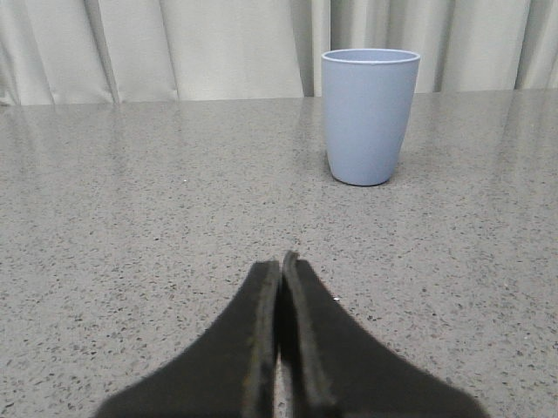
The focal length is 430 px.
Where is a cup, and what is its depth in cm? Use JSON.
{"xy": [367, 83], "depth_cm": 31.7}
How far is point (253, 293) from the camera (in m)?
0.099
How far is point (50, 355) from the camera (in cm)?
20.0
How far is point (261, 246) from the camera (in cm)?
28.1
